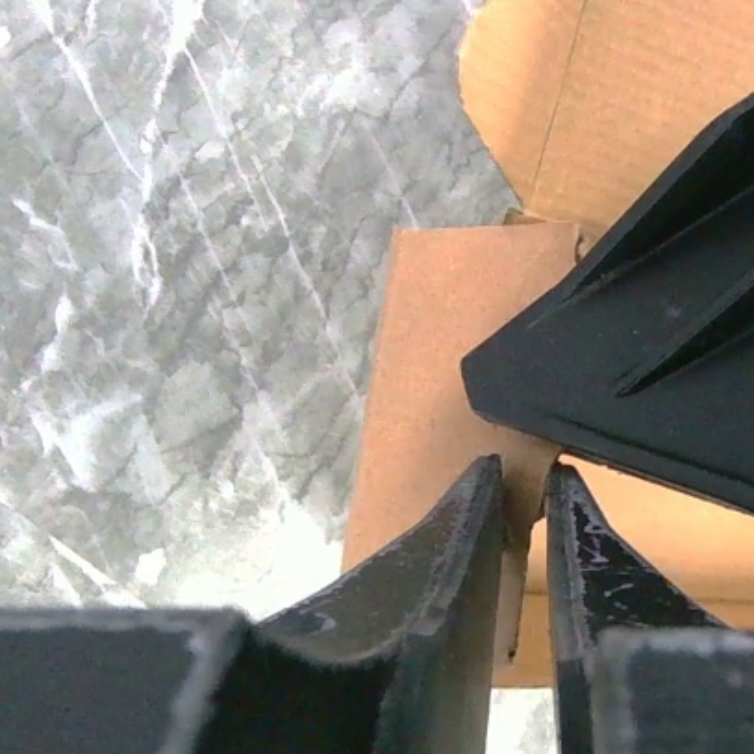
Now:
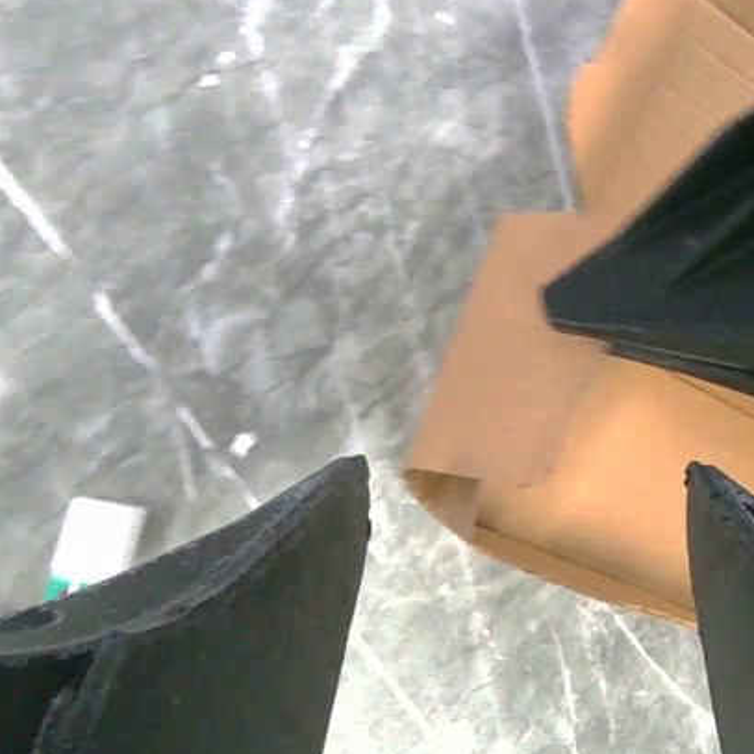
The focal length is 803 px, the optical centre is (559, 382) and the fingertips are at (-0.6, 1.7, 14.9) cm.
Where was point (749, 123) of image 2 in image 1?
out of view
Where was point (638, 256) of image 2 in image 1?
[592, 317]
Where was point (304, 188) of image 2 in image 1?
[160, 210]
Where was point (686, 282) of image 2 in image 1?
[669, 377]
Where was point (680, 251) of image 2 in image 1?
[656, 320]
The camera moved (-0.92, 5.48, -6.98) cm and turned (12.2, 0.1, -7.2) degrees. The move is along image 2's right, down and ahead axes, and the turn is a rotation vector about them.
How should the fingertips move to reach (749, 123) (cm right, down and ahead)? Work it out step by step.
Same point in image 1: out of view, so can't triangulate
Estimated depth ≈ 18.8 cm
Right of the camera = (x - centre x) × depth / focal length = (749 - 559) × 18.8 / 803 = 4.4 cm
Down from the camera = (y - centre y) × depth / focal length = (123 - 382) × 18.8 / 803 = -6.1 cm
Offset = (right, down, depth) - fingertips = (4.4, -6.1, 18.8) - (-0.6, 1.7, 14.9) = (5.0, -7.8, 3.9) cm
Would closing now pinch that exact spot? no
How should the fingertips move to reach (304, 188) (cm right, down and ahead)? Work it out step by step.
Same point in image 1: (160, 210)
Lens distortion: small
Corrected for the turn = (160, 210) rotated by (-12.2, -0.1, 7.2) degrees = (183, 336)
Shift in y = 336 - 188 = 148 px
Pixels from centre = 336 - 382 = -46 px
Depth = (focal length × move down - pixels from centre × move ahead) / shift = (803 × 5.48 - (-46) × (-6.98)) / 148 = (4400.44 - 321.08) / 148 = 4079.36 / 148 = 27.6 cm
Right of the camera = (x - centre x) × depth / focal length = (304 - 559) × 27.6 / 803 = -8.8 cm
Down from the camera = (y - centre y) × depth / focal length = (188 - 382) × 27.6 / 803 = -6.7 cm
Offset = (right, down, depth) - fingertips = (-8.8, -6.7, 27.6) - (-0.6, 1.7, 14.9) = (-8.2, -8.4, 12.7) cm
Would closing now pinch that exact spot? no
